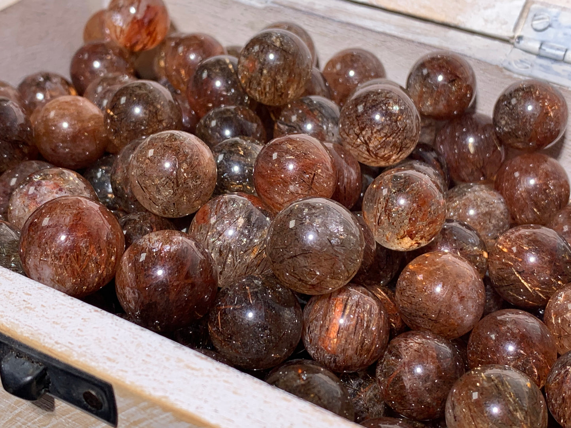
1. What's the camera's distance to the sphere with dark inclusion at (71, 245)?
0.165 m.
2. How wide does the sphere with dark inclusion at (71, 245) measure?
0.020 m.
